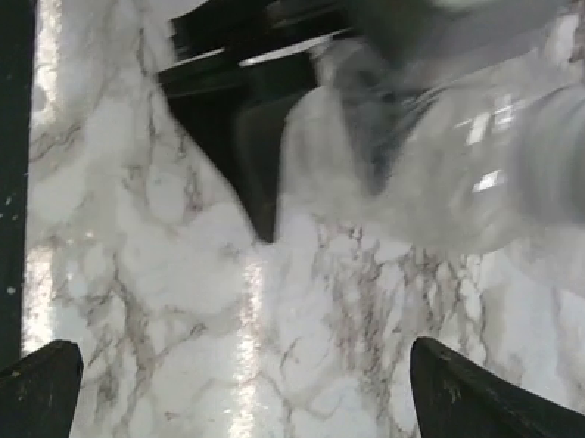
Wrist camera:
Q: Range to point [454, 149]?
A: 14.4 cm
Q: Let me know the depth of point [416, 319].
A: 44.5 cm
Q: Which object has the greater depth, point [481, 277] or point [450, 158]?
A: point [481, 277]
Q: Camera distance of point [140, 336]?
A: 40.7 cm
Q: Can you tell how far point [217, 248] is from the camera?
A: 41.2 cm
Q: Depth of point [56, 22] from the viewer?
A: 38.0 cm
Q: Give me the direct distance from point [140, 336] to point [217, 248].
A: 8.5 cm
Q: Measure how far point [416, 319] and point [450, 158] are from each other.
A: 31.9 cm
